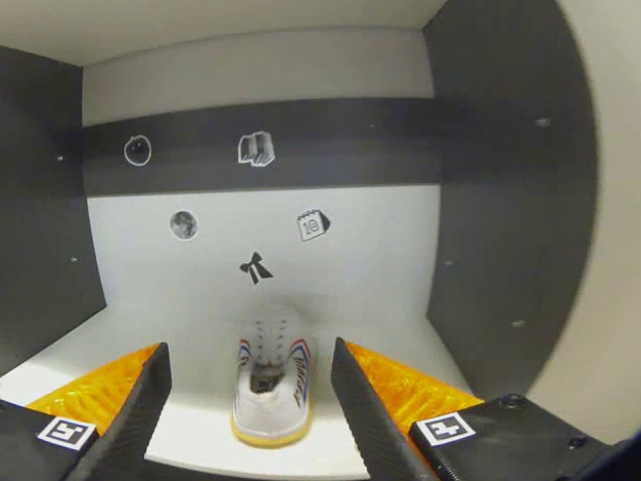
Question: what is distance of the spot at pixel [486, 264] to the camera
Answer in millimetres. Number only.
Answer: 279

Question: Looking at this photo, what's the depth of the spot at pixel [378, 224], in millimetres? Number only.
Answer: 407

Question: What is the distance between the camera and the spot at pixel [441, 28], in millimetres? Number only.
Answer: 279

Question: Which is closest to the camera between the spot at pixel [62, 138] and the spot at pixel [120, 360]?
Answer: spot at pixel [120, 360]

